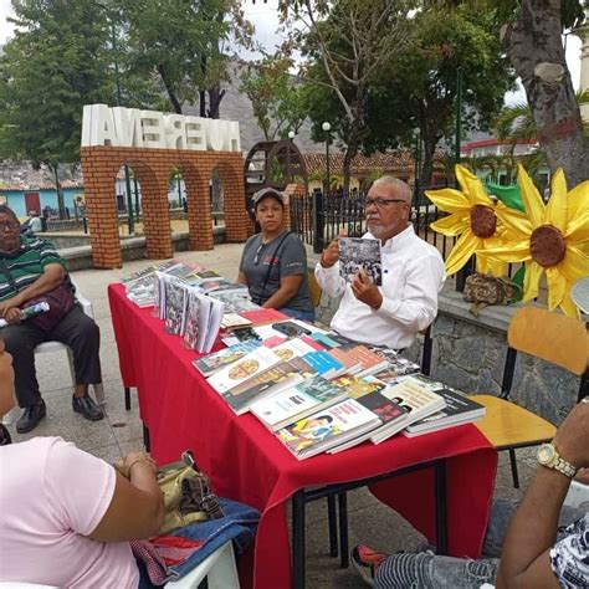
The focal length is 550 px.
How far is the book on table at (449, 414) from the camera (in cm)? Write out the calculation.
Endpoints: (404, 431), (485, 410)
Real size ≈ 25.3 cm
Apparent size = sqrt((485 - 404)^2 + (431 - 410)^2) = 84 px
Distance = focal length * real size / apparent size = 550 * 25.3 / 84 = 165.7 cm
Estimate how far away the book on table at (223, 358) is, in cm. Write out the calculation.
Endpoints: (198, 371), (256, 340)
Real size ≈ 26.3 cm
Apparent size = sqrt((256 - 198)^2 + (371 - 340)^2) = 66 px
Distance = focal length * real size / apparent size = 550 * 26.3 / 66 = 219.2 cm
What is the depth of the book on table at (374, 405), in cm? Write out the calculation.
Endpoints: (326, 453), (402, 407)
Real size ≈ 25.5 cm
Apparent size = sqrt((402 - 326)^2 + (453 - 407)^2) = 89 px
Distance = focal length * real size / apparent size = 550 * 25.5 / 89 = 157.6 cm
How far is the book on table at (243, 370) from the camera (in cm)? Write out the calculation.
Endpoints: (209, 385), (275, 347)
Real size ≈ 27.8 cm
Apparent size = sqrt((275 - 209)^2 + (385 - 347)^2) = 76 px
Distance = focal length * real size / apparent size = 550 * 27.8 / 76 = 201.2 cm
